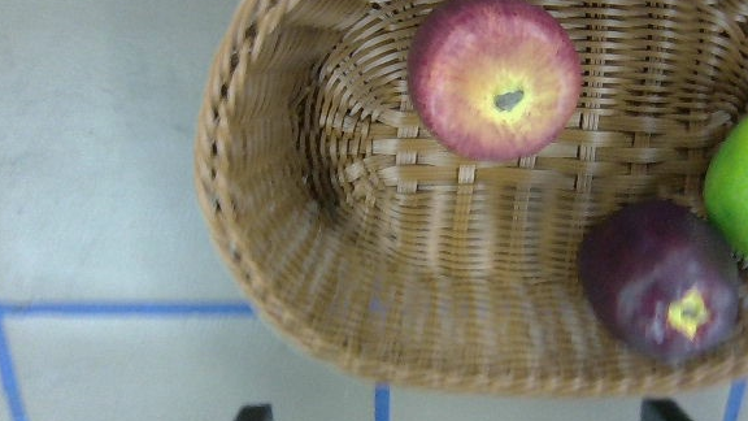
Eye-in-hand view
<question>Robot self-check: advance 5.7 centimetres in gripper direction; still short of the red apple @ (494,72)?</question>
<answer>yes</answer>
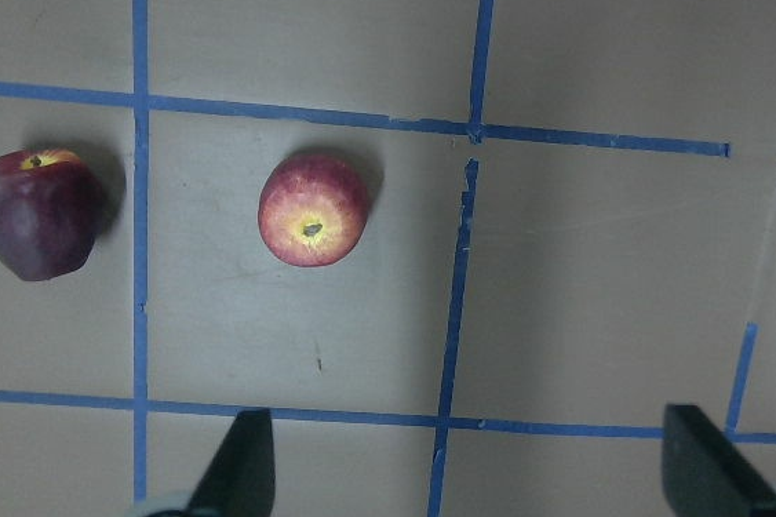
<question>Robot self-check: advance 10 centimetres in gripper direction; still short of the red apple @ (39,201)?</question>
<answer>yes</answer>
